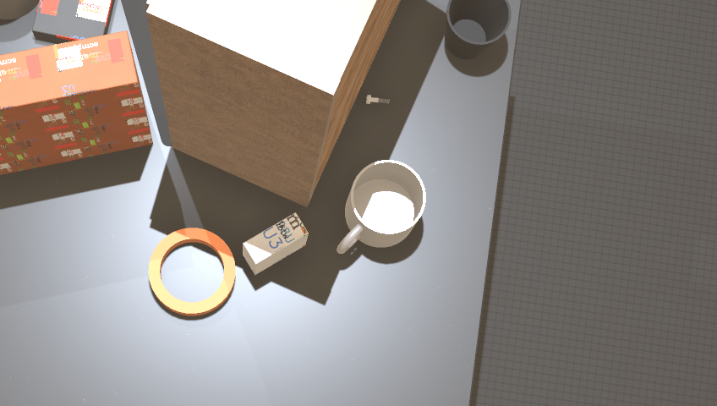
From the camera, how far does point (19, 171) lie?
180.6 cm

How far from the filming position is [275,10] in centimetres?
132.1

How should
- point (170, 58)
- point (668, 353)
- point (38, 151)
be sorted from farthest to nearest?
point (668, 353) → point (38, 151) → point (170, 58)

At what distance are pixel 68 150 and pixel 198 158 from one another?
0.520ft

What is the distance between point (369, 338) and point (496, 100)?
1.112ft

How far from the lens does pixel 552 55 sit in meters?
2.76

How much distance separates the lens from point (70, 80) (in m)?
1.55

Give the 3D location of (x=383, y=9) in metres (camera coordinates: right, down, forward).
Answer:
(0.027, -0.206, 1.597)

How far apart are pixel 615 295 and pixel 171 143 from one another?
112.1cm

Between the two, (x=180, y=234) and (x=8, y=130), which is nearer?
(x=8, y=130)

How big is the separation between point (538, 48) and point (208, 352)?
1.19 metres

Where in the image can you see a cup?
[475,25]

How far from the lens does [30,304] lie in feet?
5.83

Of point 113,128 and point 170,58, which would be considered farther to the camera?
point 113,128

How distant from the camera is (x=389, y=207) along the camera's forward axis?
72.06 inches

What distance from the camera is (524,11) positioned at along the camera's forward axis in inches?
109.02

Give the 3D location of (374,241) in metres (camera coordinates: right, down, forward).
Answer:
(0.020, 0.046, 1.787)

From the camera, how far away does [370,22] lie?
5.229ft
